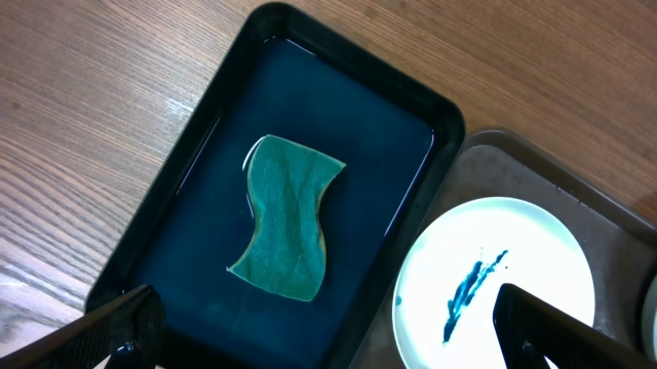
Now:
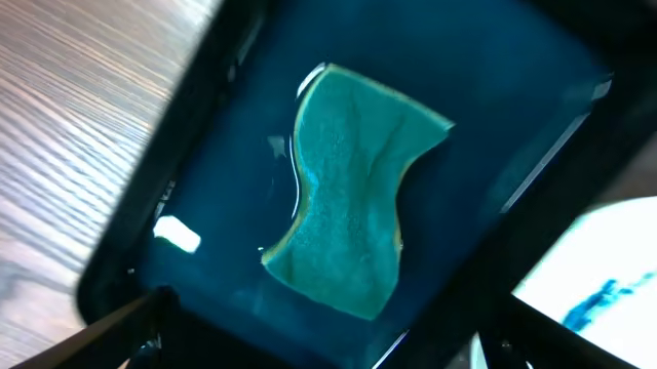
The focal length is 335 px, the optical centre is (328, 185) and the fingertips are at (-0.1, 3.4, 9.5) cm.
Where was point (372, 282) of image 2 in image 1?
[308, 273]
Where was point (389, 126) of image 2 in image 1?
[306, 167]
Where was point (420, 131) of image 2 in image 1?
[325, 169]
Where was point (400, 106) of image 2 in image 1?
[311, 154]
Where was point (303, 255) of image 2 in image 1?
[258, 258]
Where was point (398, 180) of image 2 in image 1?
[317, 200]
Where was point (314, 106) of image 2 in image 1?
[259, 157]
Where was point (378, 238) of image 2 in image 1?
[308, 240]
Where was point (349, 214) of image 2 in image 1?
[287, 224]
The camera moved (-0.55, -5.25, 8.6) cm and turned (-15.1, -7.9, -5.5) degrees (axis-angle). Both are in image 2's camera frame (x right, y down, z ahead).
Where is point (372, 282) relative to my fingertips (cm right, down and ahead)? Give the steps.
In image 1: (308, 273)
Lens distortion: small
Without the rotation = (308, 273) rotated by (15.1, 7.9, 5.5) degrees = (350, 183)
Parallax in y = 183 - 282 = -99 px
Pixels from centre = 183 - 185 = -2 px
Depth = (focal length * move down - pixels from centre * move ahead) / parallax = (335 * (-5.25) - (-2) * 8.6) / (-99) = (-1758.75 - (-17.2)) / (-99) = -1741.55 / (-99) = 17.6 cm
Right of the camera = (x - centre x) * depth / focal length = (372 - 328) * 17.6 / 335 = 2.3 cm
Down from the camera = (y - centre y) * depth / focal length = (282 - 185) * 17.6 / 335 = 5.1 cm
From the fingertips = (right, down, depth) - fingertips = (2.3, 5.1, 17.6) - (-0.1, 3.4, 9.5) = (2.4, 1.7, 8.1) cm
Is that point where the fingertips would close? no
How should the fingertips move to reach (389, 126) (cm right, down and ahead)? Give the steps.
In image 1: (306, 167)
Lens distortion: small
Without the rotation = (306, 167) rotated by (15.1, 7.9, 5.5) degrees = (359, 75)
Parallax in y = 75 - 126 = -51 px
Pixels from centre = 75 - 185 = -110 px
Depth = (focal length * move down - pixels from centre * move ahead) / parallax = (335 * (-5.25) - (-110) * 8.6) / (-51) = (-1758.75 - (-946)) / (-51) = -812.75 / (-51) = 15.9 cm
Right of the camera = (x - centre x) * depth / focal length = (389 - 328) * 15.9 / 335 = 2.9 cm
Down from the camera = (y - centre y) * depth / focal length = (126 - 185) * 15.9 / 335 = -2.8 cm
From the fingertips = (right, down, depth) - fingertips = (2.9, -2.8, 15.9) - (-0.1, 3.4, 9.5) = (3.0, -6.2, 6.4) cm
Is that point where the fingertips would close? no
